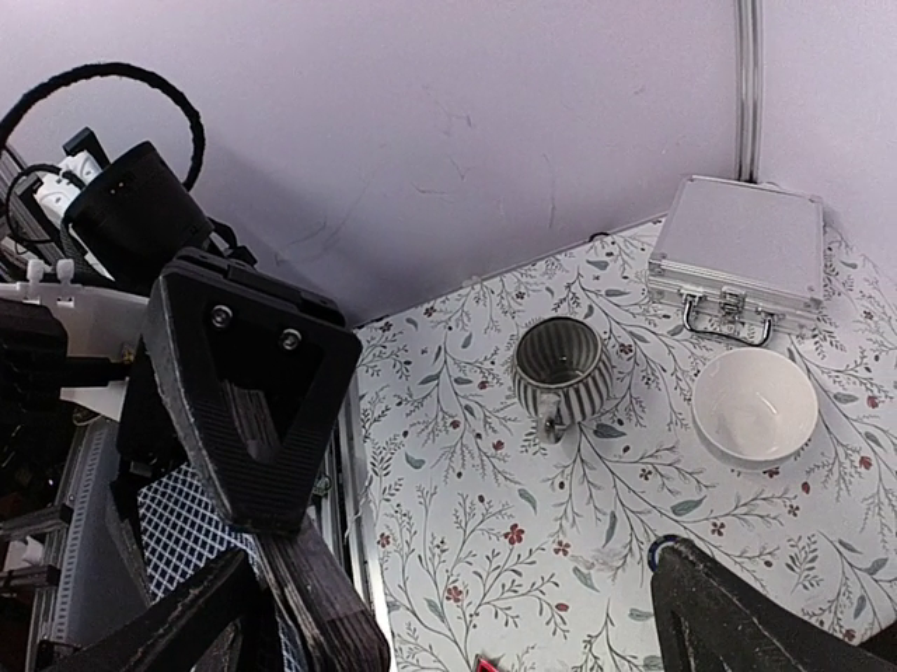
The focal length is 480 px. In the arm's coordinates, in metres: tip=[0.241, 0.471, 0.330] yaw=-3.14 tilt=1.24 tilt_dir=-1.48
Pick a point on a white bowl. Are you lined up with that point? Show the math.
White bowl: pixel (754, 405)
Spot straight below the gripper: (566, 670)
Offset right in the image ≈ 0.215 m
Offset up in the image ≈ 0.195 m
Image right, in the arm's axes = (cos(yaw), sin(yaw)) = (cos(-3.14), sin(-3.14)) = (-1.000, -0.002)
Image up, in the arm's axes = (-sin(yaw), cos(yaw)) = (0.002, -1.000)
Move = offset right * image right + offset up * image up = 0.215 * (-1.000, -0.002) + 0.195 * (0.002, -1.000) = (-0.215, -0.195) m
Goal = tip + move = (0.241, 0.471) + (-0.215, -0.195) = (0.026, 0.276) m
Length of the move = sqrt((-0.215)^2 + (-0.195)^2) = 0.290 m
Lined up (within 0.02 m)? 0.290 >= 0.02, so no
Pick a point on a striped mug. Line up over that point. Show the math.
Striped mug: pixel (562, 363)
Spot straight below the gripper: (566, 670)
Offset right in the image ≈ 0.039 m
Offset up in the image ≈ 0.285 m
Image right, in the arm's axes = (cos(yaw), sin(yaw)) = (cos(-3.14), sin(-3.14)) = (-1.000, -0.002)
Image up, in the arm's axes = (-sin(yaw), cos(yaw)) = (0.002, -1.000)
Move = offset right * image right + offset up * image up = 0.039 * (-1.000, -0.002) + 0.285 * (0.002, -1.000) = (-0.038, -0.285) m
Goal = tip + move = (0.241, 0.471) + (-0.038, -0.285) = (0.203, 0.186) m
Length of the move = sqrt((-0.038)^2 + (-0.285)^2) = 0.288 m
Already lined up (within 0.02 m)? 0.288 >= 0.02, so no
